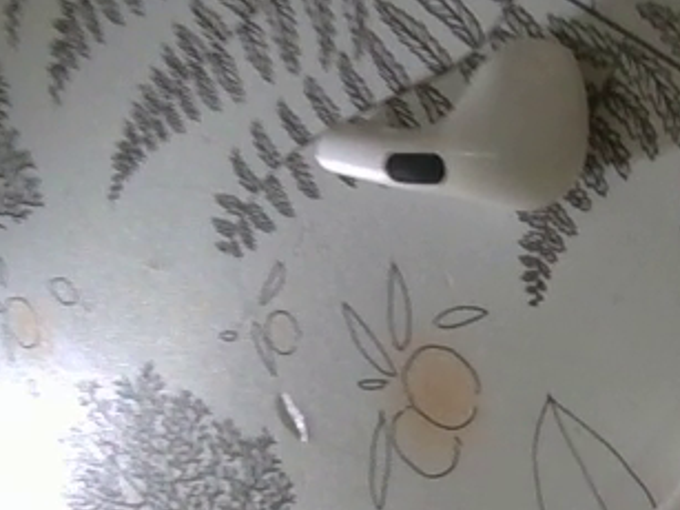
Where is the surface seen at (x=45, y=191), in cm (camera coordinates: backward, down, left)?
(-14.1, -1.0, 4.6)

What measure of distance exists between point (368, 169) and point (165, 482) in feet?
0.231

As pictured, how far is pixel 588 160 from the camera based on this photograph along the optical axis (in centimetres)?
8.8

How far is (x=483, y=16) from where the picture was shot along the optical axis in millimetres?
93

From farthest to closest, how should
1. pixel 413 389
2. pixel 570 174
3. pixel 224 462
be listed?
pixel 224 462
pixel 413 389
pixel 570 174

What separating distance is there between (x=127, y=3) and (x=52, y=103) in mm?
23

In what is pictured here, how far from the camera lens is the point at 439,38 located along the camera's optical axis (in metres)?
0.096

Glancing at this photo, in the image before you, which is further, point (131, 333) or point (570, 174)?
point (131, 333)

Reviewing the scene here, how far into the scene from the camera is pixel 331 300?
0.364 feet

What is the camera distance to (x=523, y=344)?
3.78 inches

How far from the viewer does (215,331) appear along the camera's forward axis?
12.4 cm

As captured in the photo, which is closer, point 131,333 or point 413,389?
point 413,389

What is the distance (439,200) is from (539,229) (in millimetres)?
12

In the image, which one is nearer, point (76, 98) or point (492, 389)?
point (492, 389)

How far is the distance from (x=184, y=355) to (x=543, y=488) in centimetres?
5.7

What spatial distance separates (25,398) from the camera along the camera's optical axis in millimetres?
154

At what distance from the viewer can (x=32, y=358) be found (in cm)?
15.1

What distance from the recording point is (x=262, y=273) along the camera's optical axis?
117 mm

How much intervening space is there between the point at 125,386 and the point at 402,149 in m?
0.073

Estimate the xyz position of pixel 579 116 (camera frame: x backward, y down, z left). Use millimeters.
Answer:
(-81, -13, -23)

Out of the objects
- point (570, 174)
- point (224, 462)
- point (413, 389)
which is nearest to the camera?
point (570, 174)

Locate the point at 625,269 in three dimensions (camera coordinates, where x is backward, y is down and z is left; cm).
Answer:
(-8.8, 0.2, -2.9)

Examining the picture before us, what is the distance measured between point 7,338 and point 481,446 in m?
0.092
